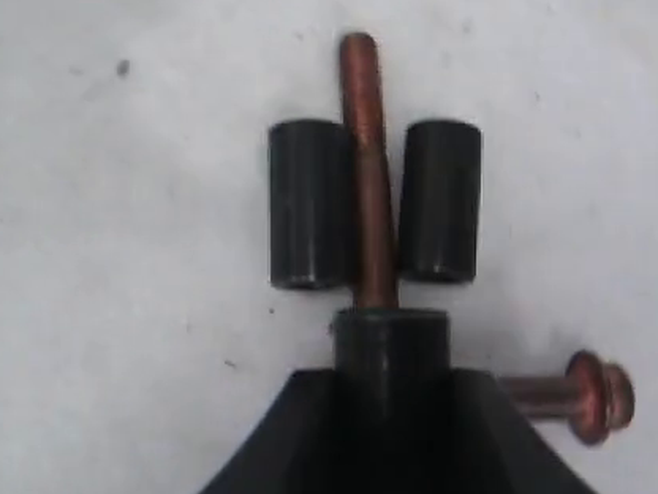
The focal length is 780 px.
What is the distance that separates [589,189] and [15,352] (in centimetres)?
13.4

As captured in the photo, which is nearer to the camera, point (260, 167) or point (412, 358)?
point (412, 358)

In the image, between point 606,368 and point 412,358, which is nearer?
point 412,358

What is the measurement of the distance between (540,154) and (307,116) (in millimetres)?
59

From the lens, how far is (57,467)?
159 mm

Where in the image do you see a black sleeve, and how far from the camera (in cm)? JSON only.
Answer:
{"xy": [393, 464], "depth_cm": 10.4}

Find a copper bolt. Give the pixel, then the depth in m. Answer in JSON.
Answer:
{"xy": [366, 173], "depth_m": 0.164}

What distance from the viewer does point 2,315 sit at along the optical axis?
15.9 centimetres

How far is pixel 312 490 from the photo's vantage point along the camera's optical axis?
94 millimetres

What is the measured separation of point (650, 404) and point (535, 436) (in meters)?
0.11

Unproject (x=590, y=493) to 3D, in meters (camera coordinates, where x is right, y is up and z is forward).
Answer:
(0.028, -0.026, 0.082)

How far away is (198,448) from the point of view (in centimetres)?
16.6

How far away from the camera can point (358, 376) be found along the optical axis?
0.11 metres

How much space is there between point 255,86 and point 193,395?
2.67 inches

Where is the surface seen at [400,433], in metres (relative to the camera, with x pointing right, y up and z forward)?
(0.010, -0.025, 0.104)

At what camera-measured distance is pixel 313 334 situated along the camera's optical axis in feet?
0.57

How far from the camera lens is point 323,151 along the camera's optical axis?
159mm

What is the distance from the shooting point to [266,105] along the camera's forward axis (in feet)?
0.57
